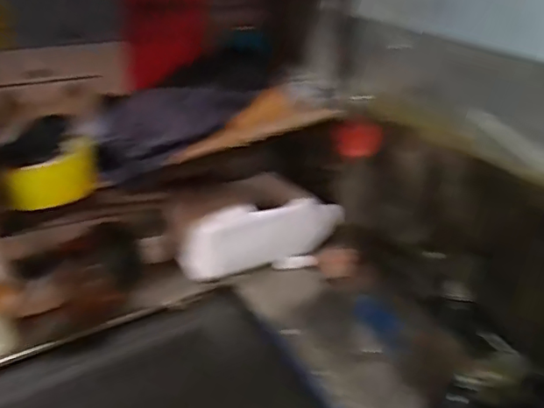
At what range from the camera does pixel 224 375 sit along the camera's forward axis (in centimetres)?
82.7

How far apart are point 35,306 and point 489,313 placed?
2.470 feet

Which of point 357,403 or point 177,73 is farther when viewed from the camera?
point 177,73

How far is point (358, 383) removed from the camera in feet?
2.47

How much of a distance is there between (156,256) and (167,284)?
7.2 centimetres

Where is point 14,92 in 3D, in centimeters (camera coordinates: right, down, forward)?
(-41.9, -18.2, 88.1)

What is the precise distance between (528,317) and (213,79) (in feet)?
2.25

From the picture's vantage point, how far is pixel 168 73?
981 mm

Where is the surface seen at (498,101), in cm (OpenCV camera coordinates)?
(27.1, -12.3, 64.8)

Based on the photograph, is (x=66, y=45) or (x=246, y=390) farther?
(x=66, y=45)

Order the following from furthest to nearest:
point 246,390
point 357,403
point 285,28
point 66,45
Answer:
1. point 285,28
2. point 66,45
3. point 246,390
4. point 357,403

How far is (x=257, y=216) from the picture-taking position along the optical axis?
0.94 m

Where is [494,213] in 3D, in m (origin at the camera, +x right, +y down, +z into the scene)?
(0.363, 0.015, 0.883)

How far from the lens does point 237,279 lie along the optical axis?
3.199 ft

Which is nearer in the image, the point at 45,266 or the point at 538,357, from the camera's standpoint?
the point at 538,357

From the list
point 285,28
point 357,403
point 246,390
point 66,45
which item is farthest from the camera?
point 285,28

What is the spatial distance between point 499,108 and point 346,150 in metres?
0.32

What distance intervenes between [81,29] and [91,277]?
16.93 inches

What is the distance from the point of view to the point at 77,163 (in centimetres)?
73.0

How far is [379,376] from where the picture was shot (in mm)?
777

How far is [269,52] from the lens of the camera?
1032 millimetres

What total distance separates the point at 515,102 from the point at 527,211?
270 mm

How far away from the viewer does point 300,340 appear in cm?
86.0
